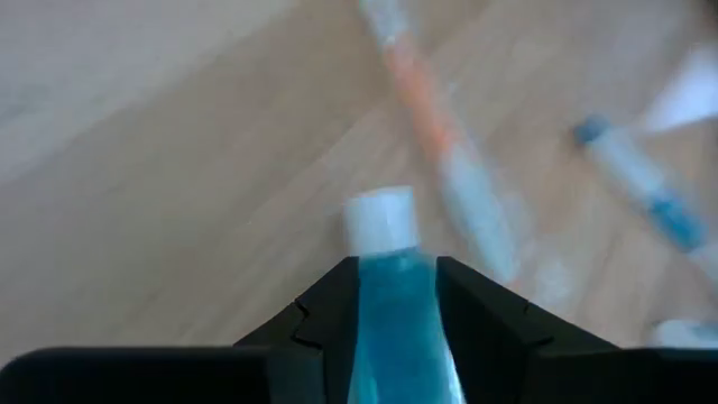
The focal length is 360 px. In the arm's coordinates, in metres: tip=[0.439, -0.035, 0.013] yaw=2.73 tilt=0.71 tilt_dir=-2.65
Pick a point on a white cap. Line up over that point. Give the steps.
White cap: at (379, 219)
Where the gripper would land: (384, 269)
Gap right in the picture ~ 0.002 m
Gap up in the picture ~ 0.017 m
Picture right, in the arm's axes = (cos(yaw), sin(yaw)) = (cos(2.73), sin(2.73)) = (-0.916, 0.400)
Picture up, in the arm's axes = (-sin(yaw), cos(yaw)) = (-0.400, -0.916)
Move = gap right * picture right + gap up * picture up = 0.002 * (-0.916, 0.400) + 0.017 * (-0.400, -0.916) = (-0.009, -0.015) m
Goal = tip + move = (0.439, -0.035) + (-0.009, -0.015) = (0.430, -0.050) m
Distance to move = sqrt((-0.009)**2 + (-0.015)**2) = 0.017 m
Already lined up (within 0.02 m)? 0.017 < 0.02, so yes
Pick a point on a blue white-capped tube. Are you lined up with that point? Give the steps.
Blue white-capped tube: at (622, 158)
Where the gripper would land: (384, 269)
Gap right in the picture ~ 0.160 m
Gap up in the picture ~ 0.061 m
Picture right, in the arm's axes = (cos(yaw), sin(yaw)) = (cos(2.73), sin(2.73)) = (-0.916, 0.400)
Picture up, in the arm's axes = (-sin(yaw), cos(yaw)) = (-0.400, -0.916)
Move = gap right * picture right + gap up * picture up = 0.160 * (-0.916, 0.400) + 0.061 * (-0.400, -0.916) = (-0.171, 0.008) m
Goal = tip + move = (0.439, -0.035) + (-0.171, 0.008) = (0.268, -0.027) m
Distance to move = sqrt((-0.171)**2 + 0.008**2) = 0.171 m
Lined up (within 0.02 m)? 0.171 >= 0.02, so no
